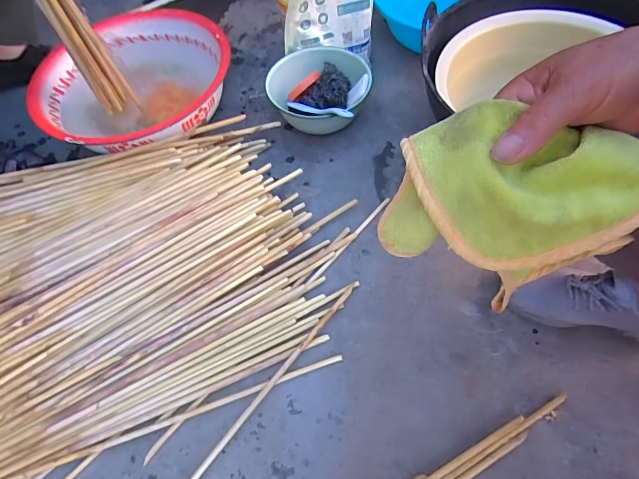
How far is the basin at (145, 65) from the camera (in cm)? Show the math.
Opposite edges: (27, 111), (231, 49)
Real span ≈ 44.5 cm
Span in pixels = sqrt((231 - 27)^2 + (111 - 49)^2) = 213 px
Focal length ≈ 390 px
Depth = focal length * real span / span in pixels = 390 * 44.5 / 213 = 81.5 cm
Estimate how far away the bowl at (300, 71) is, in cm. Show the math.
Opposite edges: (265, 85), (372, 85)
Real span ≈ 21.8 cm
Span in pixels = 372 - 265 = 107 px
Depth = focal length * real span / span in pixels = 390 * 21.8 / 107 = 79.5 cm
